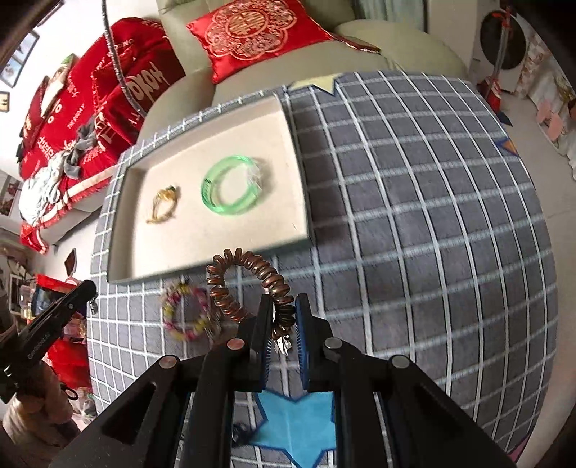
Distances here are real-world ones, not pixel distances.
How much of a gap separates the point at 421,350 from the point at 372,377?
13.8 centimetres

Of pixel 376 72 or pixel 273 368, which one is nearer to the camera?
pixel 273 368

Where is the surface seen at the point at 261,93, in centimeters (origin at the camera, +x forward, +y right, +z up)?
(29.8, -3.3, 25.0)

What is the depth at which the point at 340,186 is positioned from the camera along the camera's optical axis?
0.706ft

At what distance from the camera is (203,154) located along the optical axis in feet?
0.94

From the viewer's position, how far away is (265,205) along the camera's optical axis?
23.2 centimetres

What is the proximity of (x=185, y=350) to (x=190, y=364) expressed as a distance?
7.29 inches

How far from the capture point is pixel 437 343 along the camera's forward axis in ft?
0.48

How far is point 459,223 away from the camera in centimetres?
16.7

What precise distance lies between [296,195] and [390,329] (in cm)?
15.8

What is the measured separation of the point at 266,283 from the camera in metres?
0.12

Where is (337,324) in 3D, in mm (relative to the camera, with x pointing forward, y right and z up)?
(182, 48, -68)

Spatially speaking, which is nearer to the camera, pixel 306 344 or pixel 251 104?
pixel 306 344

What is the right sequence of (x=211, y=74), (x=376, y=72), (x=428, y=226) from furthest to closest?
(x=211, y=74) → (x=376, y=72) → (x=428, y=226)

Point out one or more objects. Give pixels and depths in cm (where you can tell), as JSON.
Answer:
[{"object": "copper coil bracelet", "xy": [244, 284]}, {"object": "multicoloured beaded bracelet", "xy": [184, 314]}, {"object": "checked counter", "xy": [413, 215], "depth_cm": 18.5}]

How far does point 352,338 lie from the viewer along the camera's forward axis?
0.570ft

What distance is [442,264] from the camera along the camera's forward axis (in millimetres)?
165

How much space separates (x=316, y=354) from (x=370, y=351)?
0.13m
